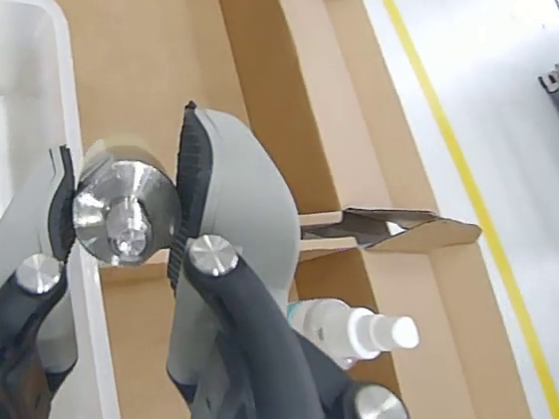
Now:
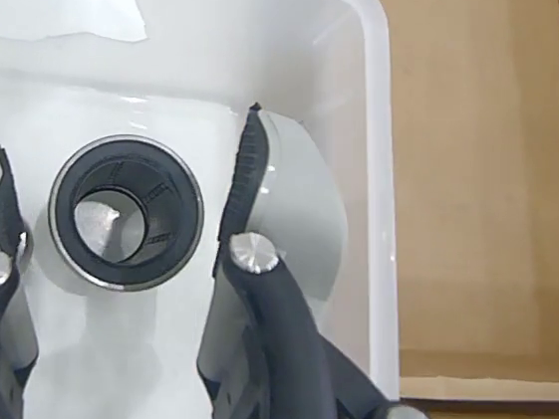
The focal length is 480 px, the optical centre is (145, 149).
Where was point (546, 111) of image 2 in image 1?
[220, 80]
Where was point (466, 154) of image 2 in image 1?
[169, 111]
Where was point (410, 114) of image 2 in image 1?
[127, 88]
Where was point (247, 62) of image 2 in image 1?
out of view
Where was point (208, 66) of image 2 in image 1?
out of view
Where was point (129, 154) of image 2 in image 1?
out of view
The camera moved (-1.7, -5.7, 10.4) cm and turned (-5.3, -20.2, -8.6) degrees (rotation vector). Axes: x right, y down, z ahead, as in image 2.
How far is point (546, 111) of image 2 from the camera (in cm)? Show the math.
Match in image 1: (220, 80)
Lens distortion: too large to triangulate
Depth by eye ≈ 27.6 cm
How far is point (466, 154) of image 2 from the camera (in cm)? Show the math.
Match in image 1: (169, 111)
Lens distortion: too large to triangulate
Depth by eye ≈ 26.1 cm
